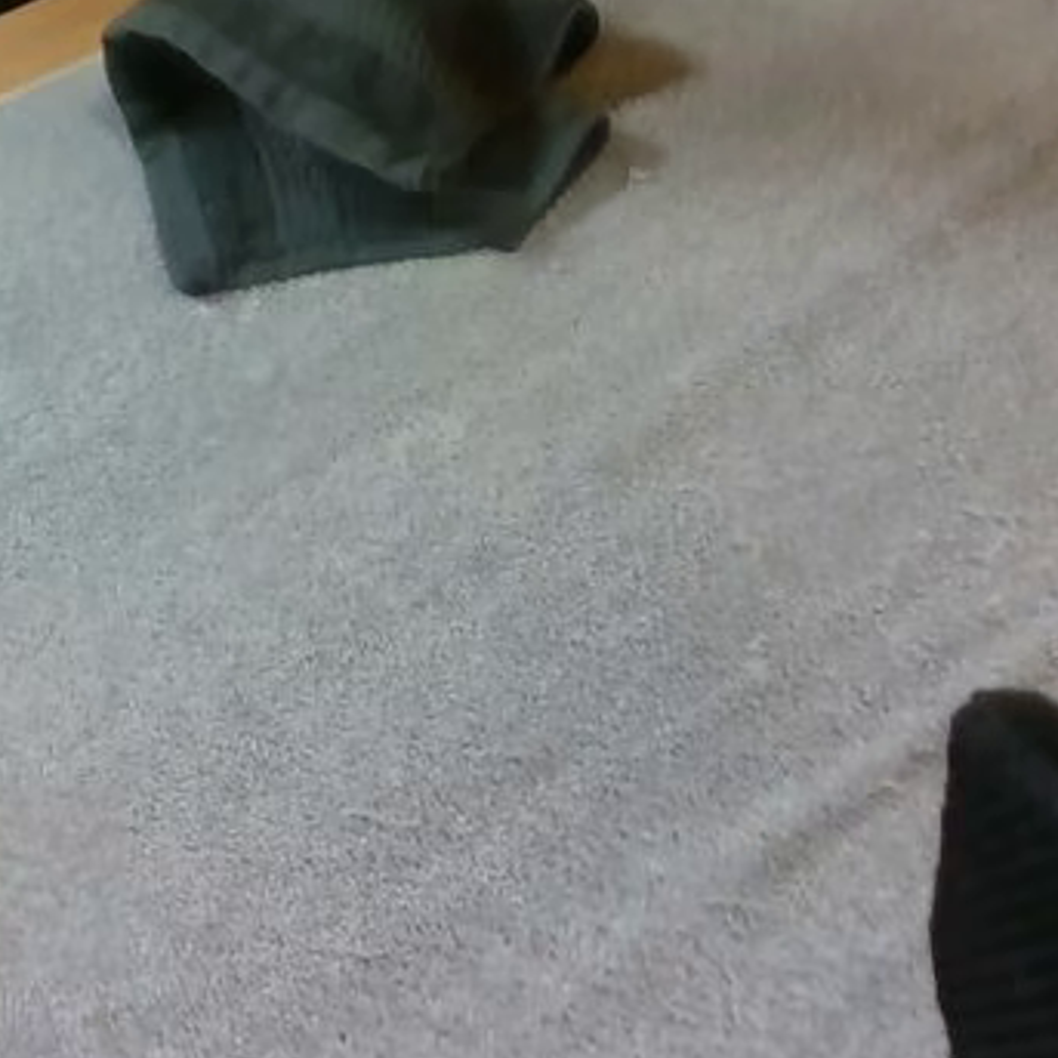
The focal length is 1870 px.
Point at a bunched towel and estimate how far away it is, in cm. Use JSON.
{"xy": [340, 109], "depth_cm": 62.4}
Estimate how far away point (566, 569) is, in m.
0.509
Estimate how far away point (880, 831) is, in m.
0.441
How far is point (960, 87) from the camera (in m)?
0.677
